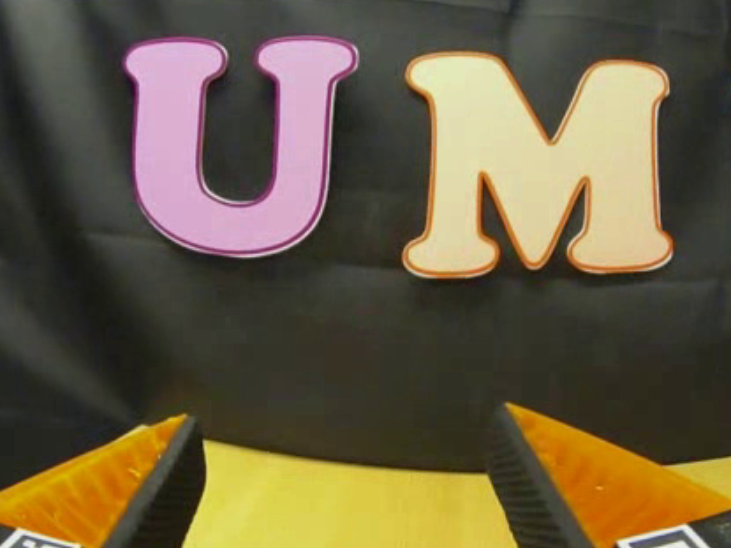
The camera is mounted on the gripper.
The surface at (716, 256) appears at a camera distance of 25 in.
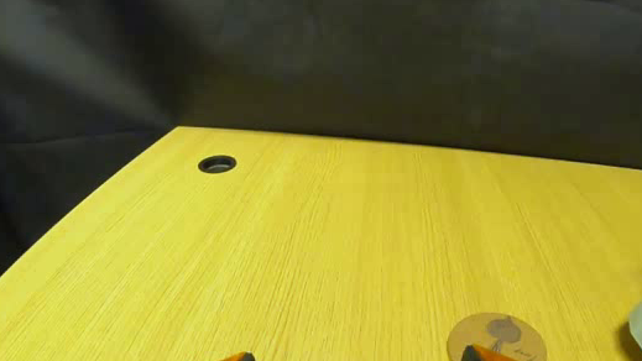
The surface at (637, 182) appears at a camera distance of 20 in.
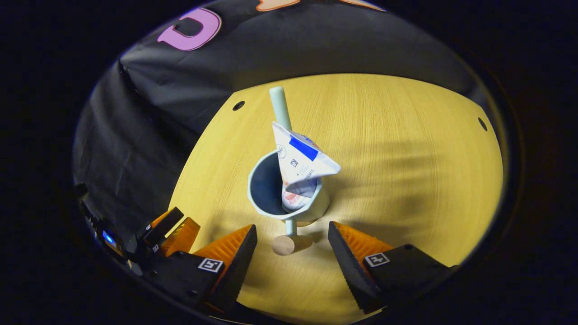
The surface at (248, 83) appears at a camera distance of 20 in.
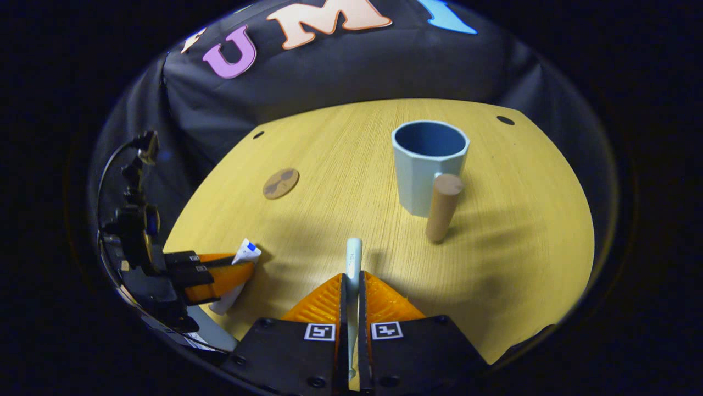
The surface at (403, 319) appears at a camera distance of 3 in.
